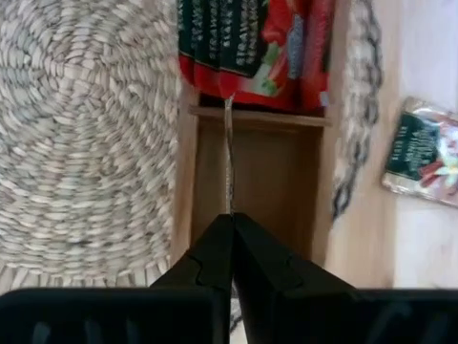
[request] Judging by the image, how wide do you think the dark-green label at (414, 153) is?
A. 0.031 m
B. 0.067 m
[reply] A. 0.031 m
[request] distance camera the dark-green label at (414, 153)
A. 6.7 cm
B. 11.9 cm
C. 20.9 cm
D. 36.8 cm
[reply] C. 20.9 cm
